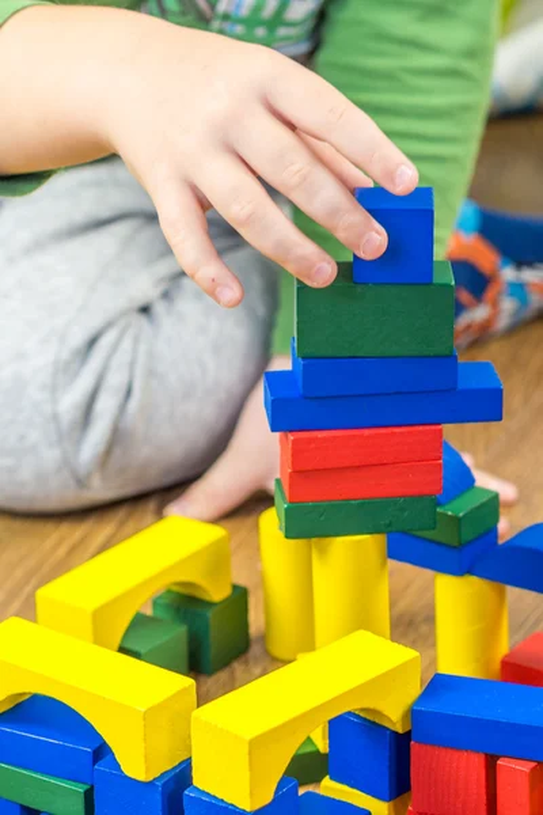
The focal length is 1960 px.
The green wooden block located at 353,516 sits 695 mm from the camera.
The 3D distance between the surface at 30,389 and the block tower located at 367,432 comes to 319 mm.
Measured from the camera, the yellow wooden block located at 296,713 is 633 mm away.
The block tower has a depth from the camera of 683 mm.
